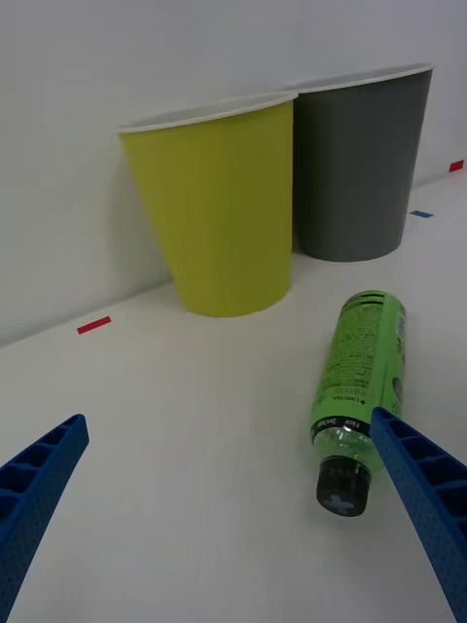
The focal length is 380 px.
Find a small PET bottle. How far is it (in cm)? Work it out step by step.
Pixel: (361, 384)
Opposite edges: (316, 390), (400, 415)
Span in pixels = sqrt((400 - 316)^2 + (415 - 390)^2) = 88 px
Physical span: about 6.0 cm
Depth = focal length * physical span / span in pixels = 380 * 6.0 / 88 = 25.9 cm
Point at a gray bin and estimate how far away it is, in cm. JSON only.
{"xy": [359, 163], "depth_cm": 46.8}
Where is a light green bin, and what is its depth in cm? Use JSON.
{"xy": [222, 206], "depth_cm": 39.4}
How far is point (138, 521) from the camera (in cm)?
26.8
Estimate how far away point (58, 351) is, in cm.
48.4
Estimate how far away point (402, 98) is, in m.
0.43
